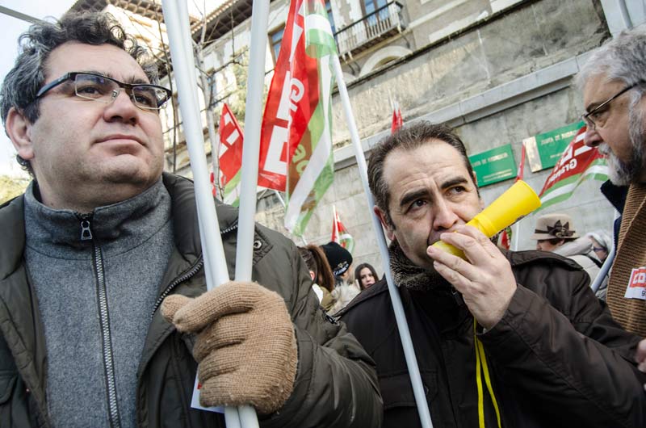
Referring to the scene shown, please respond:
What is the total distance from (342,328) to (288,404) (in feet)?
1.68

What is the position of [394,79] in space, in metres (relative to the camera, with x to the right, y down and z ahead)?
(1.40, -2.63, 8.64)

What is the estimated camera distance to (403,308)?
5.47 ft

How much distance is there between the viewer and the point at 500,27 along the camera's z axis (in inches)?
296

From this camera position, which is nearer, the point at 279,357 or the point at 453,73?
the point at 279,357

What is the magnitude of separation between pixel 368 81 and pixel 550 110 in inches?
136

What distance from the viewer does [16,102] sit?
1.45 meters

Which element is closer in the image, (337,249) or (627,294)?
(627,294)

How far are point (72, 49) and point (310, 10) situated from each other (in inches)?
53.4

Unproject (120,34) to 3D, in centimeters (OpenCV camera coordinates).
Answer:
(-75, -67, 164)

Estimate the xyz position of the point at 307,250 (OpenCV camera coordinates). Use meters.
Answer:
(-0.14, 0.33, 3.96)

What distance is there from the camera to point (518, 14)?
738 centimetres

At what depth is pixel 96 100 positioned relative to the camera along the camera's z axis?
4.46 feet

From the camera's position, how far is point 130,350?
3.86ft

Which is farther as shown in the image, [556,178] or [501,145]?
[501,145]

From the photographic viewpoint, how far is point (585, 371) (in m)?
1.18

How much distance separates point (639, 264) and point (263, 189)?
8738mm

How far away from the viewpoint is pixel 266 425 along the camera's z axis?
2.98 ft

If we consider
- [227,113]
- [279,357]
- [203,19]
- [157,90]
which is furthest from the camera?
[203,19]

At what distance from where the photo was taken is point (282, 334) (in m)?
0.87

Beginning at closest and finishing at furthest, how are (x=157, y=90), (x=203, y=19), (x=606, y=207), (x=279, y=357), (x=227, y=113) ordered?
(x=279, y=357)
(x=157, y=90)
(x=227, y=113)
(x=606, y=207)
(x=203, y=19)

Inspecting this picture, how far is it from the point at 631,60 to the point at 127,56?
1.99 metres

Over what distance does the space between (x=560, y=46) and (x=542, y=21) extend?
512 millimetres
